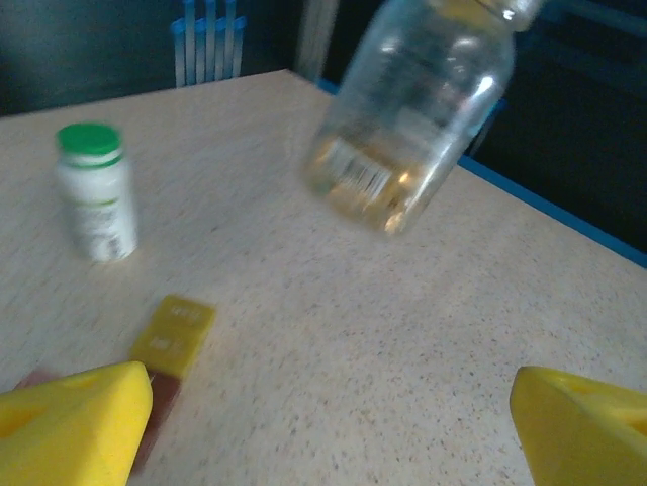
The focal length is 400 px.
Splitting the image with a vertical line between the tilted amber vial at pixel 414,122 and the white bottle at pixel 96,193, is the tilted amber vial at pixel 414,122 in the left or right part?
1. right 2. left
1
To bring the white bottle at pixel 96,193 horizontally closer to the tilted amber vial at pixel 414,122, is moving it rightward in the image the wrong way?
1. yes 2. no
2
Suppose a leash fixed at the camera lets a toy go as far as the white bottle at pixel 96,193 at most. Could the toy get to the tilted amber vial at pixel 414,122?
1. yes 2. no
1
